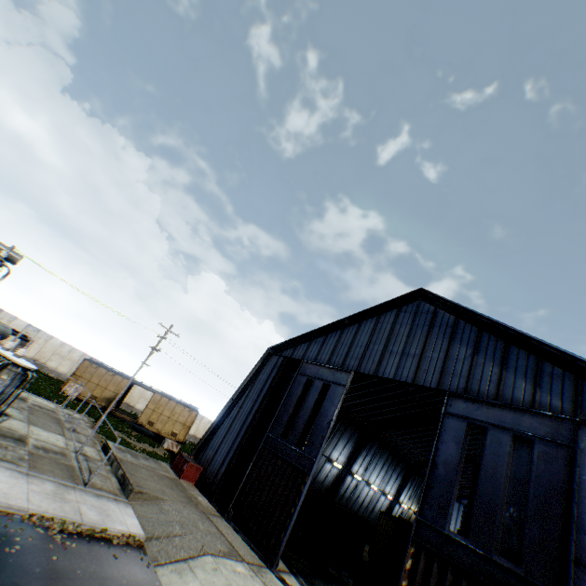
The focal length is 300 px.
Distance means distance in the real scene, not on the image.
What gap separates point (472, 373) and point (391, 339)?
4.99m

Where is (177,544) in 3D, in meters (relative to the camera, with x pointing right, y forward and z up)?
(-4.78, 12.38, -10.50)

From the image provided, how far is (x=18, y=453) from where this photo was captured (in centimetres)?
1298

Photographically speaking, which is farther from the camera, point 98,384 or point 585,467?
point 98,384

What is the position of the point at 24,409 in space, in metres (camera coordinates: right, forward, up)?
(-16.57, 18.58, -7.28)

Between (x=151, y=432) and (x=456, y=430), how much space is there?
33.1 metres

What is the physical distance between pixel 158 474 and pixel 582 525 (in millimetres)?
20255

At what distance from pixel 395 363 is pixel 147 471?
1616cm

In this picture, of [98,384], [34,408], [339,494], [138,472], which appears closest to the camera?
[138,472]

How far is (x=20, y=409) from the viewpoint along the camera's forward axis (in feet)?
59.5

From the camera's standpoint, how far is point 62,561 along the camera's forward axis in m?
8.80

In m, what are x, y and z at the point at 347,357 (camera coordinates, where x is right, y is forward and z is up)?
(3.65, 19.86, -4.37)

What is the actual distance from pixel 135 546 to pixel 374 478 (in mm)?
32588

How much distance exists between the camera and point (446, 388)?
48.0ft

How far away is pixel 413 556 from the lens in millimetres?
11378

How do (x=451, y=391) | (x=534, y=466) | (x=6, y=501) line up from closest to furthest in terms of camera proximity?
1. (x=6, y=501)
2. (x=534, y=466)
3. (x=451, y=391)

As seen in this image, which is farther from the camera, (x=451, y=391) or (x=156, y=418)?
(x=156, y=418)

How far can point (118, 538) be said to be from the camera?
1134cm

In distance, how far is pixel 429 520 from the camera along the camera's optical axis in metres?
11.7

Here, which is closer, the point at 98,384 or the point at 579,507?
the point at 579,507

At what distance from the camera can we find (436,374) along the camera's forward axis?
50.5ft

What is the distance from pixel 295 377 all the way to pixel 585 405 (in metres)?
15.0

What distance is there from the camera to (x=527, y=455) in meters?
11.2
